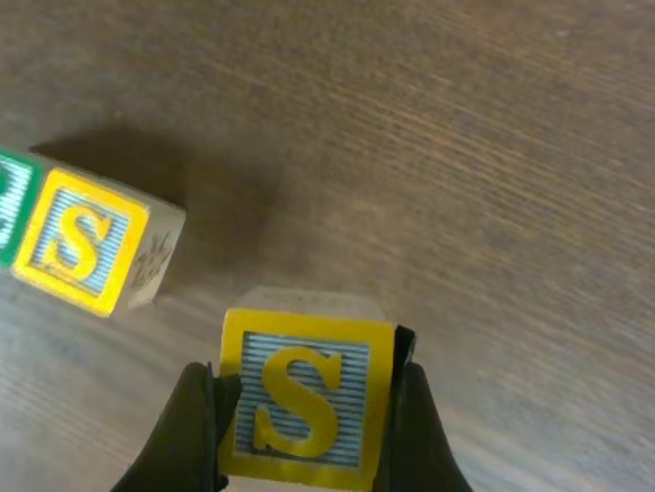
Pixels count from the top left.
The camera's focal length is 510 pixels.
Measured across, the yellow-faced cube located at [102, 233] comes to 1.6 in.
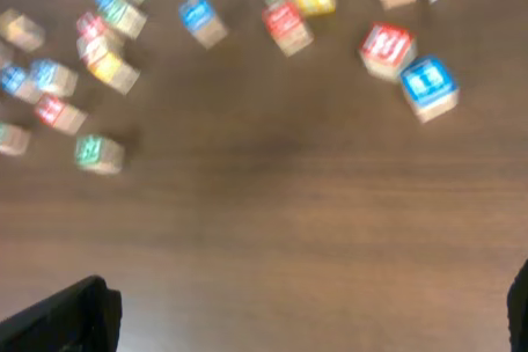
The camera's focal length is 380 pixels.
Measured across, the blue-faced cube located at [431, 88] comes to 1.4 in.
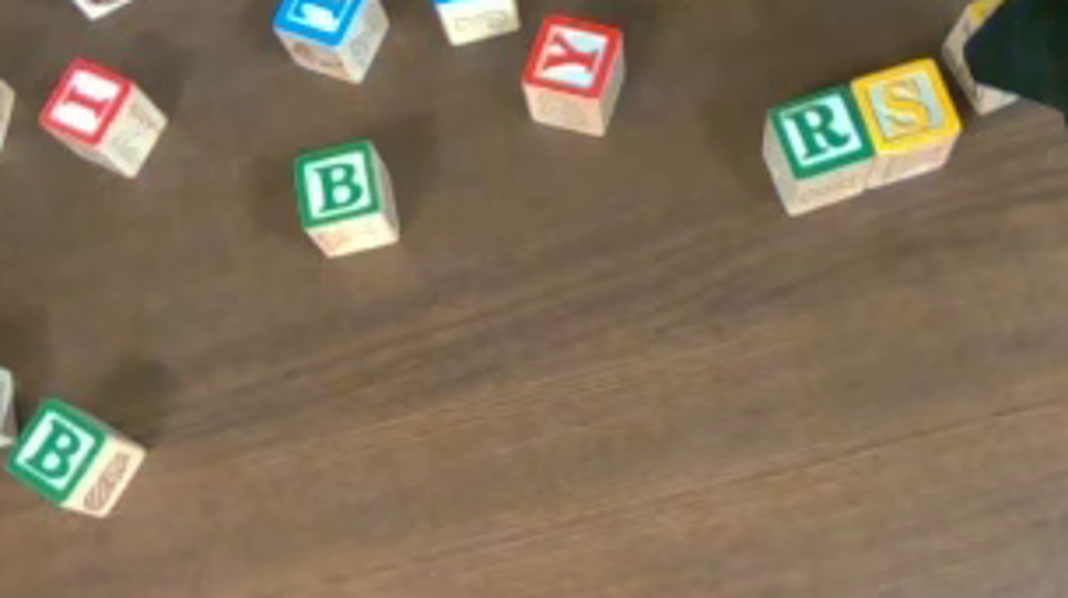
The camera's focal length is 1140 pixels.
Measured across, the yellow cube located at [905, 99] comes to 1.2 in.
